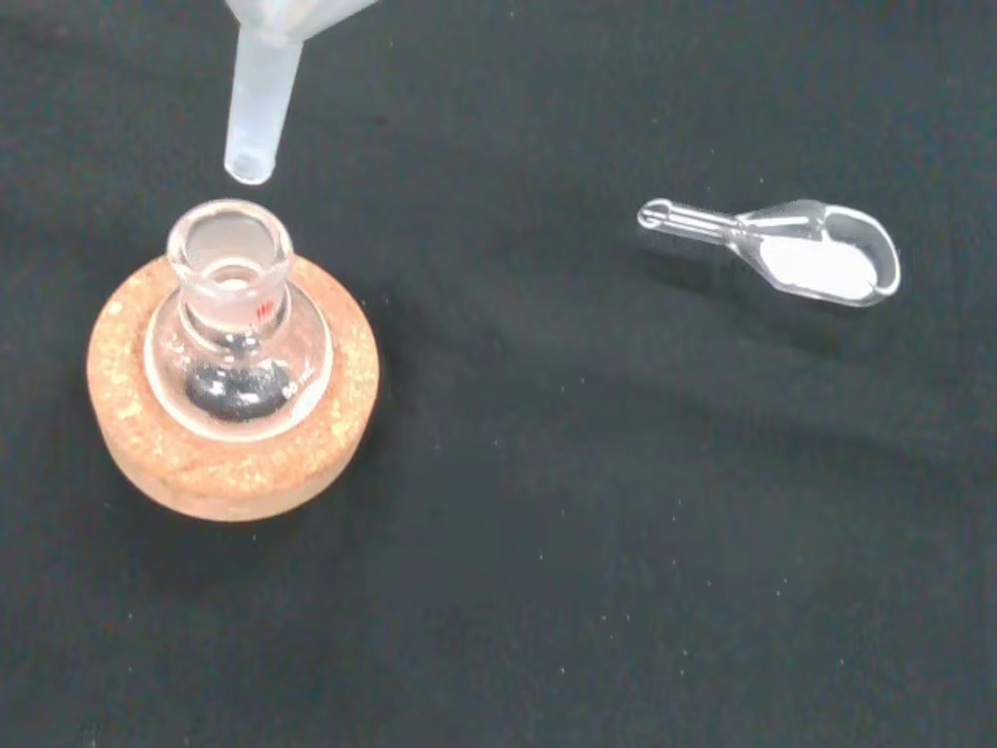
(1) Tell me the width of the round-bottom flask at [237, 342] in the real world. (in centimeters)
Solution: 4.5
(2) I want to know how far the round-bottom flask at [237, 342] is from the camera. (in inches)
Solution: 9.4
